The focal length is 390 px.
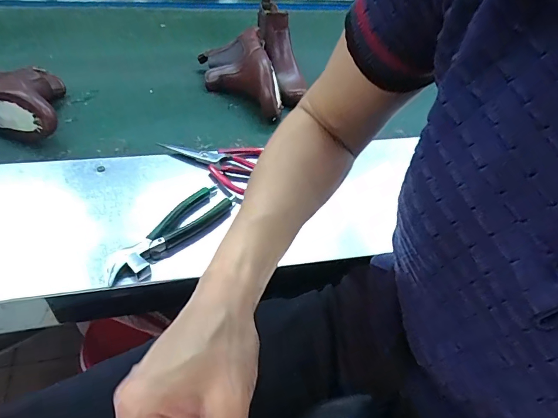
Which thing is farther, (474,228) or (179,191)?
(179,191)

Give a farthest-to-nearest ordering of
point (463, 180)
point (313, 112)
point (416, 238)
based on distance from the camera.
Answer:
point (313, 112) > point (416, 238) > point (463, 180)

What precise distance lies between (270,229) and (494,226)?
0.128 meters

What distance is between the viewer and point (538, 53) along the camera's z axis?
7.04 inches

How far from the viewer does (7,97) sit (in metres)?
0.547

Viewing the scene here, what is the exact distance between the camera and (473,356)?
0.234 meters

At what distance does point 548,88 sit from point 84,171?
0.511 m

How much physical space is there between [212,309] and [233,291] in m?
0.016

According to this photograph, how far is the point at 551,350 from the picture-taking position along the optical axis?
0.175 meters

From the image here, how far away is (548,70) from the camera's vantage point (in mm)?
177

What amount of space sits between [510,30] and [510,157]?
0.183 feet

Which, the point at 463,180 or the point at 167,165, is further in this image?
the point at 167,165

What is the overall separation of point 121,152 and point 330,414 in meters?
0.523

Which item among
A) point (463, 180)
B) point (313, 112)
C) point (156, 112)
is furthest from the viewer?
point (156, 112)

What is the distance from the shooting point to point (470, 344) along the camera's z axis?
0.232 metres

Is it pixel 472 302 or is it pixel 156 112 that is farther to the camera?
pixel 156 112

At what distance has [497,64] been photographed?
7.41 inches

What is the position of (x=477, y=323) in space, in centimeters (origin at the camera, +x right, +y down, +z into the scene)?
(10.1, 5.9, 21.1)

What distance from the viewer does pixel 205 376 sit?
0.186 m

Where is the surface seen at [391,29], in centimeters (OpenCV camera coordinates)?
(6.7, -11.0, 24.4)

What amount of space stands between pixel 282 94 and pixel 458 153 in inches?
23.23

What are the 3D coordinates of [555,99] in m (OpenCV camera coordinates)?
(0.114, -0.046, 0.175)

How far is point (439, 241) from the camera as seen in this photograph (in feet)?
0.699
